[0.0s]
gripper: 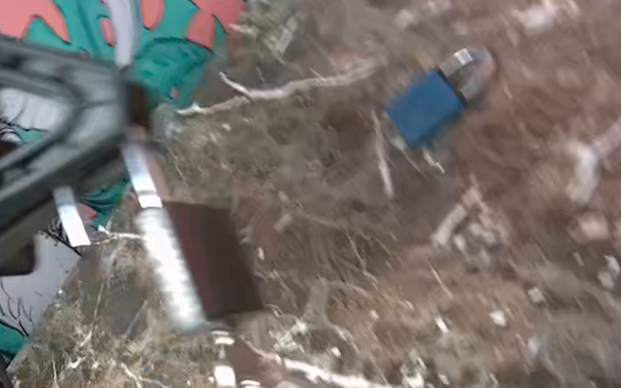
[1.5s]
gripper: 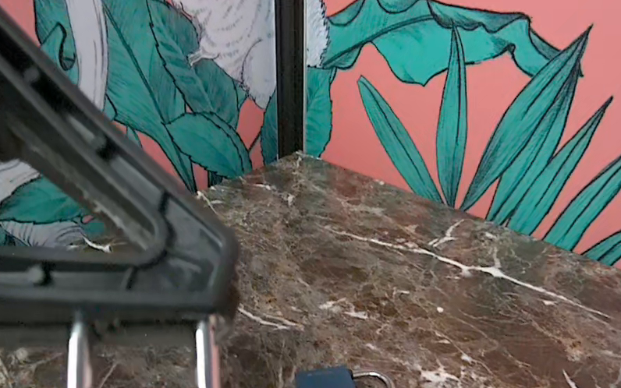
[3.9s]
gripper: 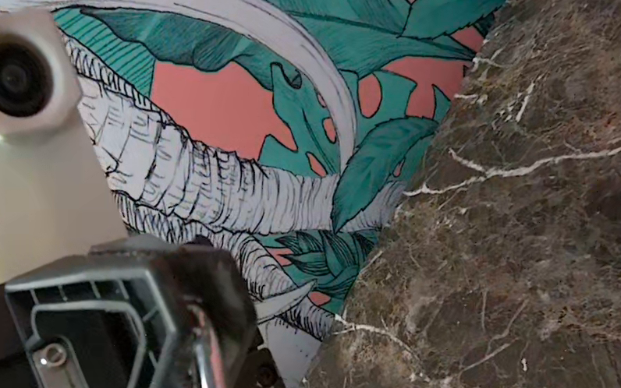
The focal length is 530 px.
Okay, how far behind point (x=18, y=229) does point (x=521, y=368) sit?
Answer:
roughly 0.226m
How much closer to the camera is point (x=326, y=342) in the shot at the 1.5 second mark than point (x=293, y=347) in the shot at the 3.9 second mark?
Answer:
0.265m
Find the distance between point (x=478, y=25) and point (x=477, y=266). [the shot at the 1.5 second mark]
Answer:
roughly 0.246m
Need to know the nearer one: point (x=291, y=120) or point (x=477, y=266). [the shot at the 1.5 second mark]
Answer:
point (x=477, y=266)
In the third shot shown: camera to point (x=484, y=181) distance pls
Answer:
roughly 0.535m
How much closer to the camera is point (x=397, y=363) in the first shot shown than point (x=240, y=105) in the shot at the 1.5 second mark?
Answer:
0.492m
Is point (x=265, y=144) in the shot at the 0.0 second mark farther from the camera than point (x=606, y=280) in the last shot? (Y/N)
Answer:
Y
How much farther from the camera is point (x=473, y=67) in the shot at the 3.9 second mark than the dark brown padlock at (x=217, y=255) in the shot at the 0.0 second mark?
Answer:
0.543m
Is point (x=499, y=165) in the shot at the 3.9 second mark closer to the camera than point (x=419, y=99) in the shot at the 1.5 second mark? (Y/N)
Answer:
Y
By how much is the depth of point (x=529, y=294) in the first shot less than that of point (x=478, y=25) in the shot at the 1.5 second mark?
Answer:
0.350m
